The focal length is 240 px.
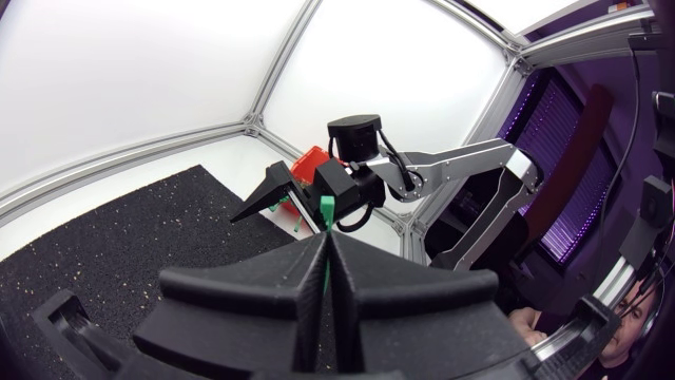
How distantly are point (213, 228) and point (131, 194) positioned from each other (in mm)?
184

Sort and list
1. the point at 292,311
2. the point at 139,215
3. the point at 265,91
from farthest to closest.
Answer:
the point at 265,91 → the point at 139,215 → the point at 292,311

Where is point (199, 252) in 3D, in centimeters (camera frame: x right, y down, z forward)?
(-21.7, 13.7, 35.0)

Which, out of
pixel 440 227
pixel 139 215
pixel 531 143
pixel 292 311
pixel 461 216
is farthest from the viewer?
pixel 531 143

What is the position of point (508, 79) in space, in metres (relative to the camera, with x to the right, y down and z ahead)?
(0.593, -0.303, 0.574)

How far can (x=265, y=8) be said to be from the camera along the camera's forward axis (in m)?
0.57

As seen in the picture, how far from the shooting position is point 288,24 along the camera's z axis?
0.72 m

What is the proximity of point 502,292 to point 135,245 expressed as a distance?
1.91 m

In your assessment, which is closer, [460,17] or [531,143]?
[460,17]

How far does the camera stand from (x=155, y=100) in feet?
1.42

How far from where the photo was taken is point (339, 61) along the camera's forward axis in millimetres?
751

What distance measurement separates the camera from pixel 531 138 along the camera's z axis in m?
1.87

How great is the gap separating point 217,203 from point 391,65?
65.2 cm

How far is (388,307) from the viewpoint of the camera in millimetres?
37

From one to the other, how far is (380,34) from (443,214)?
3.688ft

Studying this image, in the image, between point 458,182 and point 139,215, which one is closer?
point 139,215

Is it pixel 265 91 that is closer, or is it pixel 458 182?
pixel 458 182

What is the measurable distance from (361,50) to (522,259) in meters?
1.89

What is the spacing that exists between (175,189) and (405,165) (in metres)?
0.45

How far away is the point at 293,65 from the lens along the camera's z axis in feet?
2.61

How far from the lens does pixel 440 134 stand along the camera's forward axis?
72.5 cm

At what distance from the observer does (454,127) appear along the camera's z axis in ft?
2.31

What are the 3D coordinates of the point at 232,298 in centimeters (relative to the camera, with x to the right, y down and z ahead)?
(-1.8, 2.3, 3.8)
